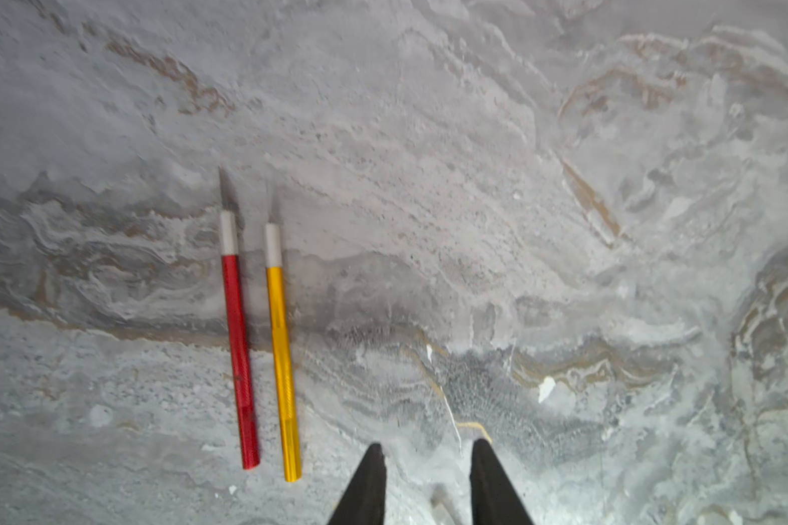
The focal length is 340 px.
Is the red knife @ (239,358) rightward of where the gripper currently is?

no

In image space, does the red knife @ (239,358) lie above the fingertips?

Yes.

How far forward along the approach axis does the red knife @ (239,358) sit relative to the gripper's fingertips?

Looks like 6.0 centimetres.

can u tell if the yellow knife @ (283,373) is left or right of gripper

My answer: left.

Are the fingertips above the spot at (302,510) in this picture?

Yes.

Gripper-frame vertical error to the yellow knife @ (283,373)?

It's 2.8 centimetres down.

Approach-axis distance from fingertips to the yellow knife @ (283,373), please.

5.9 centimetres along the approach axis.

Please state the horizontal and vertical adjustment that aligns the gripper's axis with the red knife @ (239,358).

Move 8.8 centimetres left and 2.0 centimetres down.

